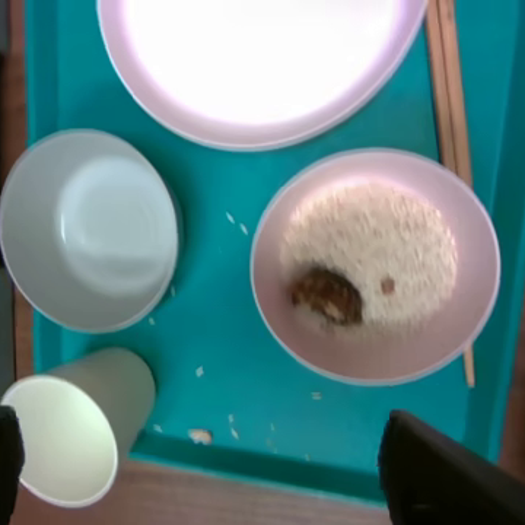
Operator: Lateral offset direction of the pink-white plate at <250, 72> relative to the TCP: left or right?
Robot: right
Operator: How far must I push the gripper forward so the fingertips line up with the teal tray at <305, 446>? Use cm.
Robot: The teal tray at <305, 446>: 16.0 centimeters.
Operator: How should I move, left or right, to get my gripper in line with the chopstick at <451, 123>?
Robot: Right, no doubt.
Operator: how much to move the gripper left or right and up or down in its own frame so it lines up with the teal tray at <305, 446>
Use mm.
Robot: The gripper should go 69 millimeters to the right and 169 millimeters down.
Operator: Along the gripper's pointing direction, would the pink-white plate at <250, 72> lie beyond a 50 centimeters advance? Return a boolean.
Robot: False
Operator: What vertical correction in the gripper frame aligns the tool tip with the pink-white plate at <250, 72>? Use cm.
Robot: Move the gripper 5.6 centimeters up.
